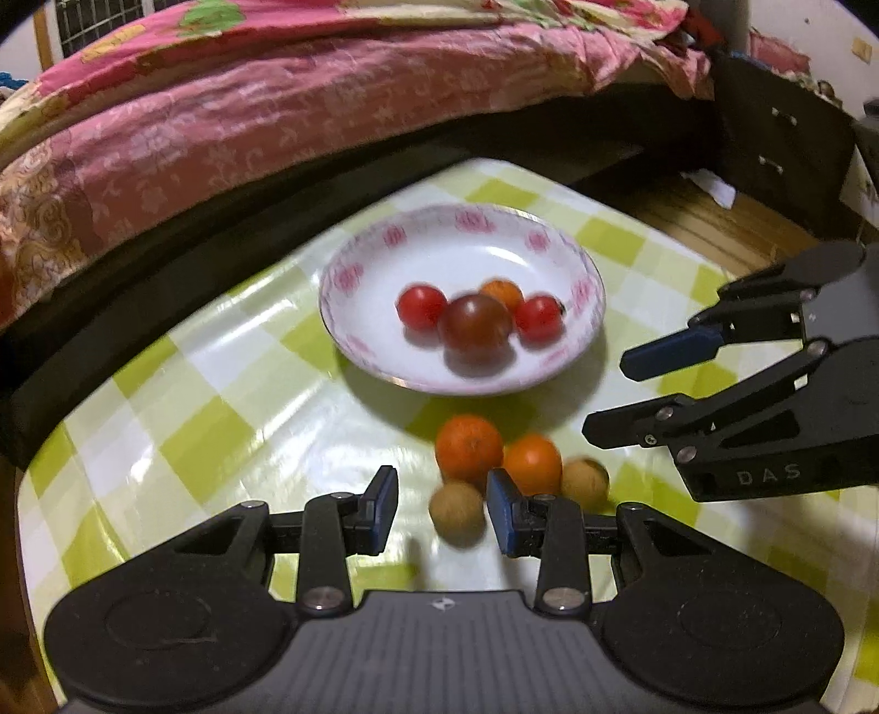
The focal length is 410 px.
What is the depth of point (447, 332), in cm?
22.0
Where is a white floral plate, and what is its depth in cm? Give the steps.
Pixel: (384, 351)
Edges: (318, 299), (605, 299)
Apparent size = 605 - 318 = 287 px
Real size: about 17.6 cm
Distance = focal length * real size / apparent size = 410 * 17.6 / 287 = 25.1 cm
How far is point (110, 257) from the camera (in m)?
0.218
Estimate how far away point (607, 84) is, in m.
0.468
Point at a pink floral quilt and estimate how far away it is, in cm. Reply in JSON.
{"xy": [275, 109], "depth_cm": 24.7}
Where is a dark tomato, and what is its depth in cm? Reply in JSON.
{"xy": [474, 324], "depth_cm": 21.6}
